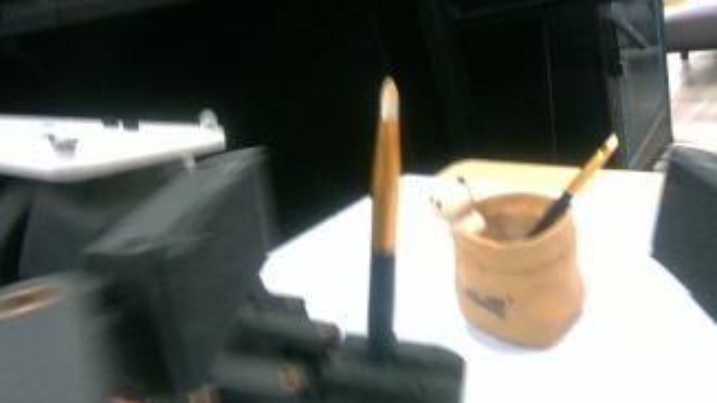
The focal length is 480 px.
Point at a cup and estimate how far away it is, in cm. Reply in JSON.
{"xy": [517, 278], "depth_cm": 27.1}
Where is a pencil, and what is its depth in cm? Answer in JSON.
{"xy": [385, 164], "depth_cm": 12.3}
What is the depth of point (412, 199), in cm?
56.6
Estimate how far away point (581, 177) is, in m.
0.275
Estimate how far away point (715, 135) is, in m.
2.231
